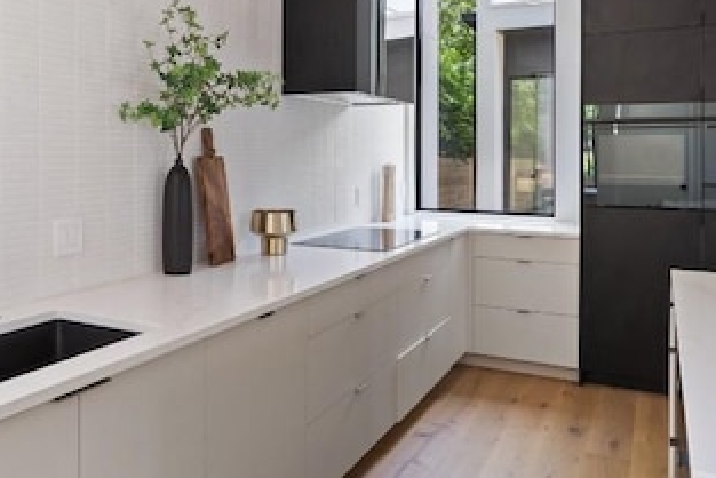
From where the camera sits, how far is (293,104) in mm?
3248

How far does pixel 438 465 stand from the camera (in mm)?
2953

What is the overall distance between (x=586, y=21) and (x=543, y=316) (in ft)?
5.34

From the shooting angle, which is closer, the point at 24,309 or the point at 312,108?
the point at 24,309

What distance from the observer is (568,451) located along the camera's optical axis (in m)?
3.14

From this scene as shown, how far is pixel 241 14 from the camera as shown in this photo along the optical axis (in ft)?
9.09

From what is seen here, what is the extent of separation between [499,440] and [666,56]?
81.9 inches

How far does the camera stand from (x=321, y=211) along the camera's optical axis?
3605 mm

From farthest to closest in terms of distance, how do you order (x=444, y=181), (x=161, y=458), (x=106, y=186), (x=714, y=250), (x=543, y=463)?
(x=444, y=181) > (x=714, y=250) > (x=543, y=463) > (x=106, y=186) > (x=161, y=458)

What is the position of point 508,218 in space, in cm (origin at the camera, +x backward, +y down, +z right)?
(-472, -16, 98)

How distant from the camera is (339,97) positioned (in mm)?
3331

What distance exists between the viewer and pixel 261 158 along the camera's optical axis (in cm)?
298

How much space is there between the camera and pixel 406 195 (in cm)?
483

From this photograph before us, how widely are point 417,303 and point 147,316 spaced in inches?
69.4

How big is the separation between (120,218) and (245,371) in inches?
27.1

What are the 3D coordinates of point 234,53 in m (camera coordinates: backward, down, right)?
(-2.74, -0.77, -0.51)

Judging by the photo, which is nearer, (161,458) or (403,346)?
(161,458)

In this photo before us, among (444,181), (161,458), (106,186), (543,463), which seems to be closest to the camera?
(161,458)

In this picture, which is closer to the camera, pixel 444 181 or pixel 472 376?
pixel 472 376

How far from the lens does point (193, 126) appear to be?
7.86 ft

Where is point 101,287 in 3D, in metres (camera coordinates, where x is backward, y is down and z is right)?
(-2.12, 0.15, -0.81)

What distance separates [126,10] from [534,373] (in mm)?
3074

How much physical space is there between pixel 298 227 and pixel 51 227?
1583 millimetres
